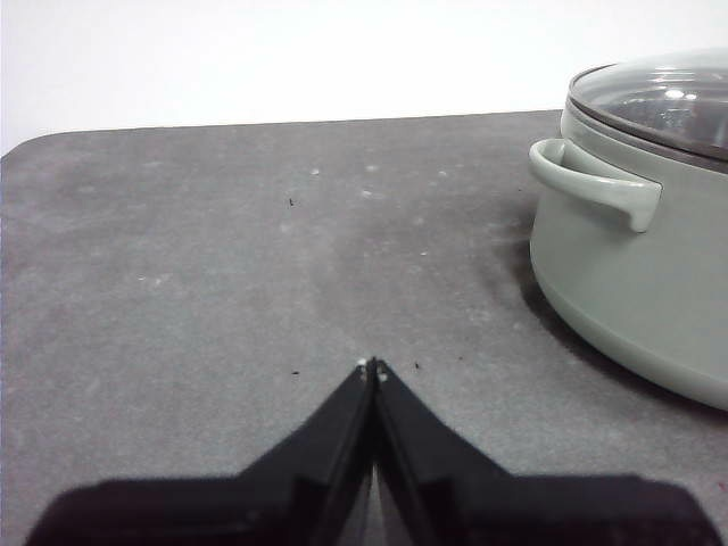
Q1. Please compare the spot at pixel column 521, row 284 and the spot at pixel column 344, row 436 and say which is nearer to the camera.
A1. the spot at pixel column 344, row 436

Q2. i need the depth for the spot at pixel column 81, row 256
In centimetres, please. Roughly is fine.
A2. about 42 cm

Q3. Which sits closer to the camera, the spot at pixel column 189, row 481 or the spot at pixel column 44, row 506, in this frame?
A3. the spot at pixel column 189, row 481

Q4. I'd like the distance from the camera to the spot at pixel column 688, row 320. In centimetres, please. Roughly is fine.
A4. about 25 cm

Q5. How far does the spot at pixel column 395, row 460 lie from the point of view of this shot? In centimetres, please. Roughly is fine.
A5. about 9 cm

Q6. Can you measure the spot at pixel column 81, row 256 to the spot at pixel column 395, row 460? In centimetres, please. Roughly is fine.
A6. about 41 cm

